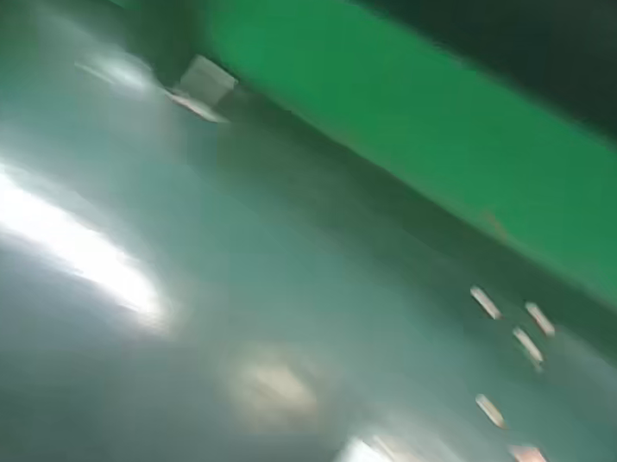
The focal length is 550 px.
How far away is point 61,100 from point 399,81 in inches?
13.24

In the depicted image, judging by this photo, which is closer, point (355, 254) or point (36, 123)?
point (355, 254)

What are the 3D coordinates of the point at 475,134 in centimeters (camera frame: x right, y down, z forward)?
(16.6, -9.5, 54.2)

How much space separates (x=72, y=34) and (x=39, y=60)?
41 mm

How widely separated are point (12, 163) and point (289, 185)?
294mm

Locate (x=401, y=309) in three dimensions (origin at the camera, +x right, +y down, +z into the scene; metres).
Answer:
(0.075, 0.063, 0.442)

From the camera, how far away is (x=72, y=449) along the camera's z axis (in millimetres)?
397

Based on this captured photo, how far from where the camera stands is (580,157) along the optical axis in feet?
1.766

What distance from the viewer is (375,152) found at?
22.03 inches

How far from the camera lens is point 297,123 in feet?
1.500

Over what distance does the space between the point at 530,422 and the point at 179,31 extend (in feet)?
1.286

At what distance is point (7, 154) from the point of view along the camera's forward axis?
0.547 metres

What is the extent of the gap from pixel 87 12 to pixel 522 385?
512mm

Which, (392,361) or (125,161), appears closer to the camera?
(392,361)

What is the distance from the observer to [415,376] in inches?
17.10

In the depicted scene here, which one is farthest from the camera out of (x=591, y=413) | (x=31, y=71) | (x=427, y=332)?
(x=31, y=71)

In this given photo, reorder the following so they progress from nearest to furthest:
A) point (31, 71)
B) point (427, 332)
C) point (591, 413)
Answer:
point (591, 413)
point (427, 332)
point (31, 71)

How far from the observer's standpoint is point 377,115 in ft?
1.810

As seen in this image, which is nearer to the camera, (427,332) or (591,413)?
(591,413)

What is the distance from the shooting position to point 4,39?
0.520 meters

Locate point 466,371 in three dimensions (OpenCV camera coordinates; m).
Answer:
(0.118, 0.105, 0.410)

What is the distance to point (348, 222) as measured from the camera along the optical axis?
457 millimetres

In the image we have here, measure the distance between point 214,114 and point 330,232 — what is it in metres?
0.140
